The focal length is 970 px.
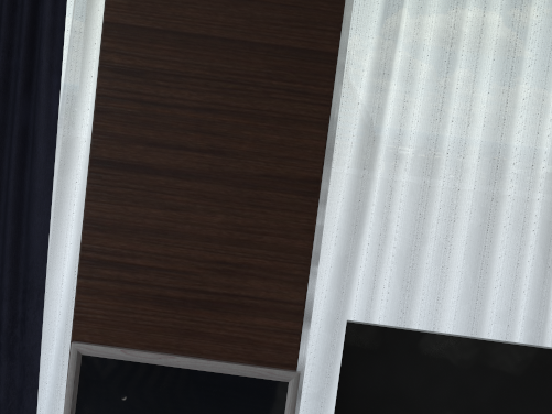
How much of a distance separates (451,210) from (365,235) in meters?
0.33

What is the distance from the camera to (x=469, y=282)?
358 cm

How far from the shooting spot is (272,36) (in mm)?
2039

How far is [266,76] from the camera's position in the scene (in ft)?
6.73

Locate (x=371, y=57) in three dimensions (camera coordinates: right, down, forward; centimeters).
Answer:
(35, -55, 354)

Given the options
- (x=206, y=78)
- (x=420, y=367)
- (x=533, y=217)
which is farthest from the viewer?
(x=533, y=217)

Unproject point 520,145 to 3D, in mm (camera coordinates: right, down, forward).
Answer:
(904, -226, 3539)

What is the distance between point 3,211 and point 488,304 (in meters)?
1.82

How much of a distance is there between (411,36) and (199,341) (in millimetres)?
1748

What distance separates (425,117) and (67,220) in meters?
1.39

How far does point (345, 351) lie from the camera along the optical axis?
2270 mm

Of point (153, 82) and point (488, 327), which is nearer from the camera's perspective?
point (153, 82)

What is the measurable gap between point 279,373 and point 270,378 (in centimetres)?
2

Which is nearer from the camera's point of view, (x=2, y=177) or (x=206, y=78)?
(x=206, y=78)

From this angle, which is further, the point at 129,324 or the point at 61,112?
the point at 61,112

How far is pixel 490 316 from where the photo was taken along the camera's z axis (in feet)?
11.9

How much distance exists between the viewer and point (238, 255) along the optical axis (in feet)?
6.92

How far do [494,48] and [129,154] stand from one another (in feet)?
6.07

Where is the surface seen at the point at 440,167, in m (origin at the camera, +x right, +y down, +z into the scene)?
(0.61, -0.14, 3.55)

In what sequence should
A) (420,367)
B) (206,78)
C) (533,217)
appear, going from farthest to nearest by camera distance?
1. (533,217)
2. (420,367)
3. (206,78)

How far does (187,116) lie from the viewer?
2079 mm

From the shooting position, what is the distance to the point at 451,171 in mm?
3546

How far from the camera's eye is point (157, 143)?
2.09 meters
